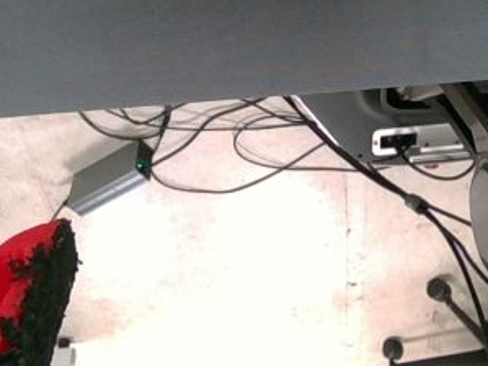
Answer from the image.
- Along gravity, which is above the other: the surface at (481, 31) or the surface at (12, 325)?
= surface at (12, 325)
